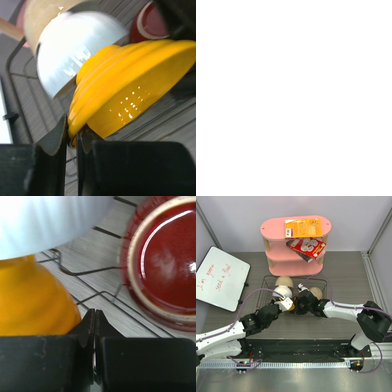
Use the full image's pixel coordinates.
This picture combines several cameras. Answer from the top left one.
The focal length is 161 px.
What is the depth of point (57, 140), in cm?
8.6
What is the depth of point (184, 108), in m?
0.23
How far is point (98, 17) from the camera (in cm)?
17.2
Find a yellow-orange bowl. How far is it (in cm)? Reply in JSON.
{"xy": [129, 90], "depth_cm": 17.3}
